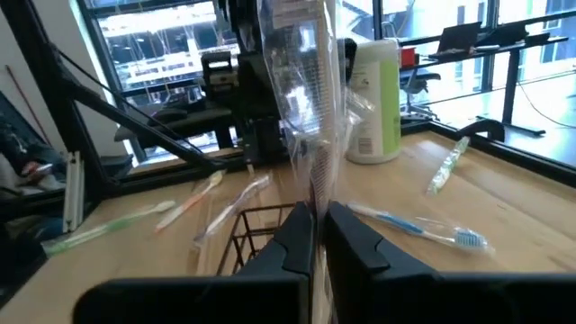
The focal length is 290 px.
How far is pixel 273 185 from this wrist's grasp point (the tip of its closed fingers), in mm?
424

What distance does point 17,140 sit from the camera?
128.0 cm

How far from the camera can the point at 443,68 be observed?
3.519m

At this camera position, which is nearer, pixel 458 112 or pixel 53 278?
pixel 53 278

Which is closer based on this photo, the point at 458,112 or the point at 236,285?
the point at 236,285

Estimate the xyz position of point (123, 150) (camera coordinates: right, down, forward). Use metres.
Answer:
(-1.951, -0.117, 3.302)

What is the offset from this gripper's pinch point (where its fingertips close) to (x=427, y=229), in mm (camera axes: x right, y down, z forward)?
(149, 63, 239)

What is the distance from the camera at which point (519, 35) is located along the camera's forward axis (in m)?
2.426

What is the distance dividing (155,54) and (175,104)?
274.7 cm

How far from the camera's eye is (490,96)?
3.548 metres

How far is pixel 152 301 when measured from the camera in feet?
0.113

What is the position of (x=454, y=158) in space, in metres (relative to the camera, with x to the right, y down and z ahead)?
(0.271, -0.004, 0.490)

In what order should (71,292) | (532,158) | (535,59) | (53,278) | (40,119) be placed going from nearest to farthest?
(71,292), (53,278), (532,158), (40,119), (535,59)

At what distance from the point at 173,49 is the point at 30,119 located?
1.613 meters

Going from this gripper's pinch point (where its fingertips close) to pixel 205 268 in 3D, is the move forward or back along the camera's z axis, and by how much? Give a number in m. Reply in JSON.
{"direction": "forward", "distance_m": 0.236}

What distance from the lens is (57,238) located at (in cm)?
45.1

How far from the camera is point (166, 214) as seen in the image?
48.3cm

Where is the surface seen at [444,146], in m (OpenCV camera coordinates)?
(0.296, -0.029, 0.571)

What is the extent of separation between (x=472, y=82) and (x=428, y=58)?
162.1cm

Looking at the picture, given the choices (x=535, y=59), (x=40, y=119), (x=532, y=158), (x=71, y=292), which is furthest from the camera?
(x=535, y=59)

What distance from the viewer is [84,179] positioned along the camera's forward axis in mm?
545

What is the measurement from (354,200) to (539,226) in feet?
0.717

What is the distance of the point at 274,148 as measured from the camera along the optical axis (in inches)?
24.31

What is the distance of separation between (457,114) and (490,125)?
3.273m

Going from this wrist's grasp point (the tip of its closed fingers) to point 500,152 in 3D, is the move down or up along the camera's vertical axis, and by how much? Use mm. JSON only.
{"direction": "up", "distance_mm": 32}

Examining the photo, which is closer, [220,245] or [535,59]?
[220,245]

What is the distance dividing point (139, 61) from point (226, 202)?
346.8 centimetres
